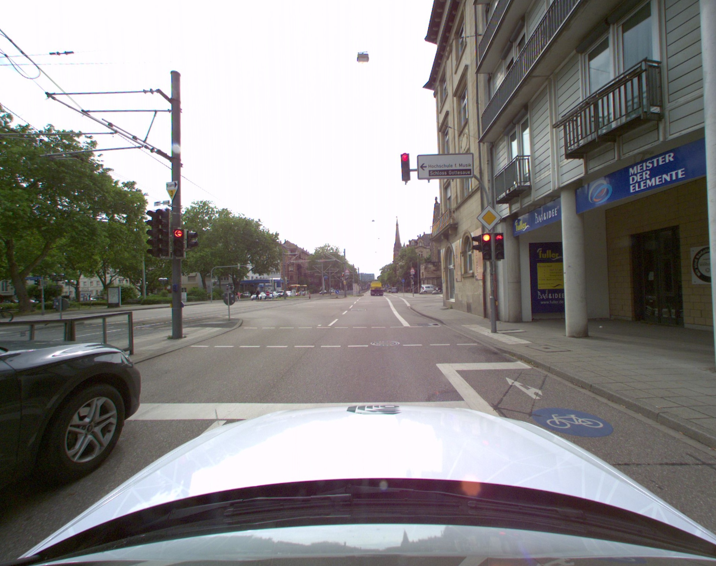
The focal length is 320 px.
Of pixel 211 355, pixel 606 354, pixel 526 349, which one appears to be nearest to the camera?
pixel 606 354

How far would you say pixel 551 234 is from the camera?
39.3 feet

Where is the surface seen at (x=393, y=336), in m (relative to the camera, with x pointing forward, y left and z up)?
(9.60, -1.05, -1.60)

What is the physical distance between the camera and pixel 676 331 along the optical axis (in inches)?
324

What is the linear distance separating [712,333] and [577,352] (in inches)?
77.0

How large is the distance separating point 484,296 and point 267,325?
29.8ft

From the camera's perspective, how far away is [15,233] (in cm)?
2588

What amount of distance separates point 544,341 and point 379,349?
13.5ft

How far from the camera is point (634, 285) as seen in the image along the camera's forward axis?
35.3 feet

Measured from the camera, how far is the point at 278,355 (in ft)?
23.4

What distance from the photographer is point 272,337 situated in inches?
387

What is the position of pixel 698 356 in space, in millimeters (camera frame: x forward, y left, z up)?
(5550, -6104, -1306)

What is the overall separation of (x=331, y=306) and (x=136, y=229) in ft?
93.5

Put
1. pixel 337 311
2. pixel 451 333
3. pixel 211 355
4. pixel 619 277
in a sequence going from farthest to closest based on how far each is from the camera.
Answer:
pixel 337 311, pixel 619 277, pixel 451 333, pixel 211 355

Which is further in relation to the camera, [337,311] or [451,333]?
[337,311]

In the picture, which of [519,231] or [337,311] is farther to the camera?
[337,311]

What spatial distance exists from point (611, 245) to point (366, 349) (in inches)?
410

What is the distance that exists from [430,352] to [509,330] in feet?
14.5

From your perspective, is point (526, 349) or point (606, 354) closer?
point (606, 354)

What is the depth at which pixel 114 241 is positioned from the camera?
1409 inches

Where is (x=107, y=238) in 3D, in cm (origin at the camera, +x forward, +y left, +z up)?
(3435, 2610, 457)

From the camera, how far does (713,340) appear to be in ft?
15.4

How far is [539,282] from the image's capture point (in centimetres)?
1203
